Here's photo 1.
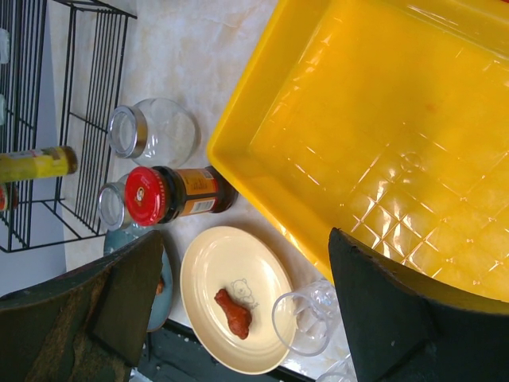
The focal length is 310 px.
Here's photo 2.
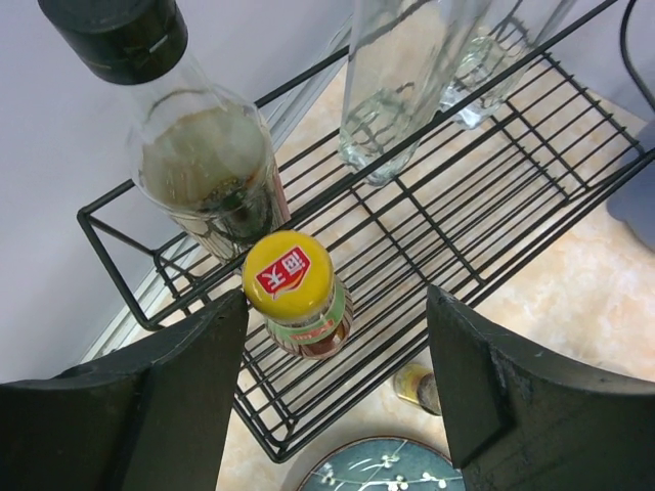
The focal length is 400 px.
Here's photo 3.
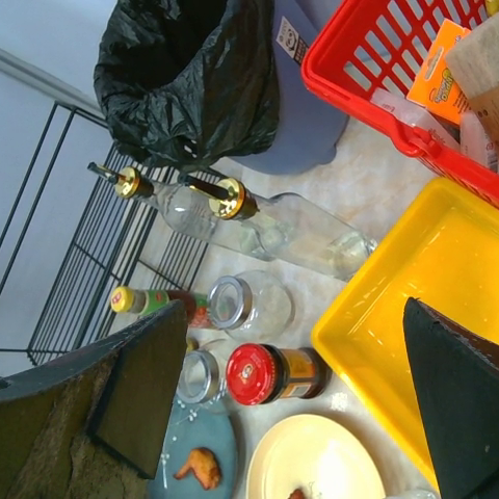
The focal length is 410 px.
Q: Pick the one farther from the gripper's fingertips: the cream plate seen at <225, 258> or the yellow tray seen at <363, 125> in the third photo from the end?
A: the cream plate
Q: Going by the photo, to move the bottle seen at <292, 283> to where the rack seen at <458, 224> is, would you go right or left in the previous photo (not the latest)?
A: right
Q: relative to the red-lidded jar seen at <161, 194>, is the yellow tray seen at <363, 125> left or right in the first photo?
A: right
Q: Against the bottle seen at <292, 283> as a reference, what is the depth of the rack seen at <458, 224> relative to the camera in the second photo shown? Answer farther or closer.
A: farther
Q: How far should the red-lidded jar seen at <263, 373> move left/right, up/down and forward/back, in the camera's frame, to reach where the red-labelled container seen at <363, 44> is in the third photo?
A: right 9.6 centimetres, up 31.5 centimetres, back 6.7 centimetres
